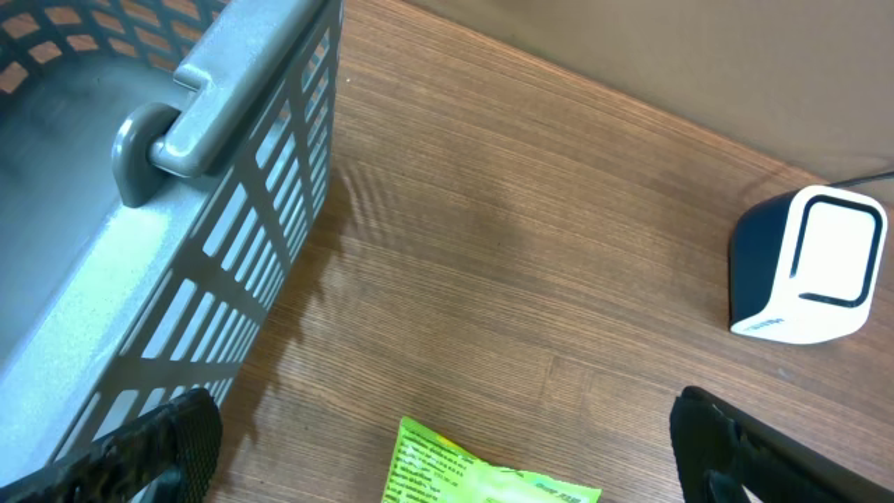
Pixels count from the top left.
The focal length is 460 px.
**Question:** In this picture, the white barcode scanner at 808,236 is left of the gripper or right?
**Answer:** right

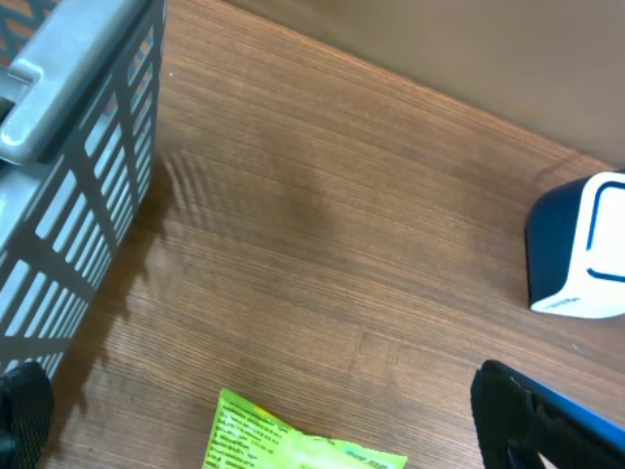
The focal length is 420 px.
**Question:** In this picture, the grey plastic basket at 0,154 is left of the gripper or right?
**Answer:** left

